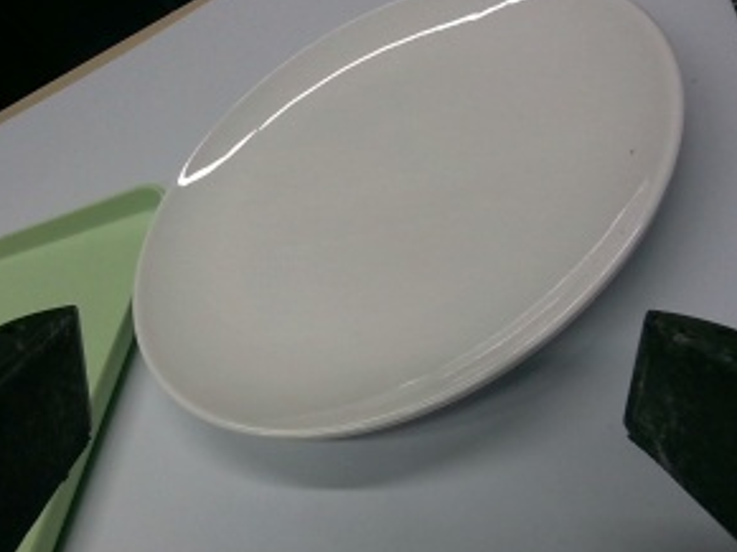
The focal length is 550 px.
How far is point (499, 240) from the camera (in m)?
0.168
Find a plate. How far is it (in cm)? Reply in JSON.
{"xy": [407, 212], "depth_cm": 19.5}
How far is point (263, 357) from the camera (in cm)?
18.9
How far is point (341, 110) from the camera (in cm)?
25.0
